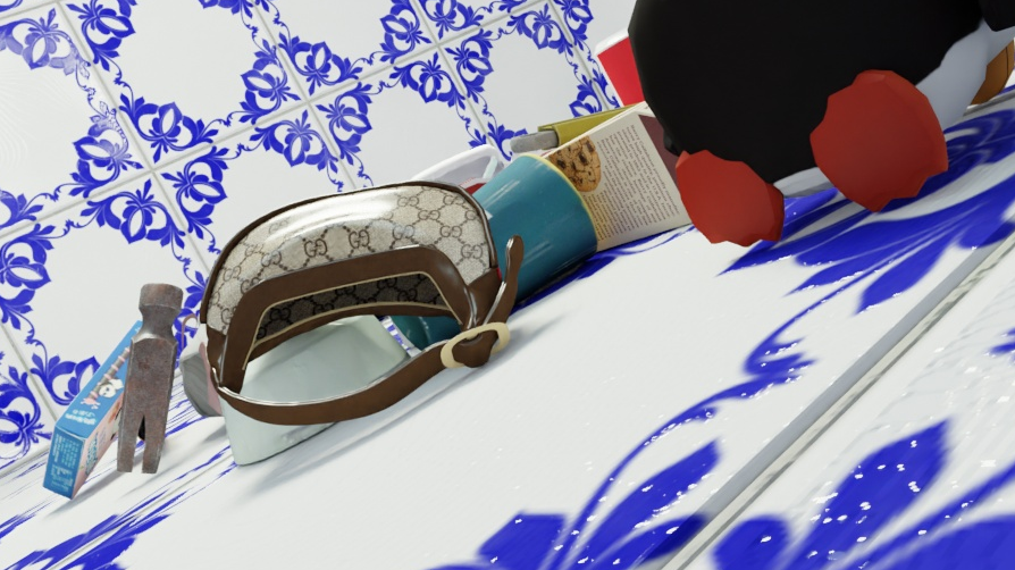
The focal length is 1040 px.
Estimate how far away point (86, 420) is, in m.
0.94
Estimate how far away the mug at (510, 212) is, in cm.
62.7
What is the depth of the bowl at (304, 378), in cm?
60.7
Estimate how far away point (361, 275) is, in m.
0.50
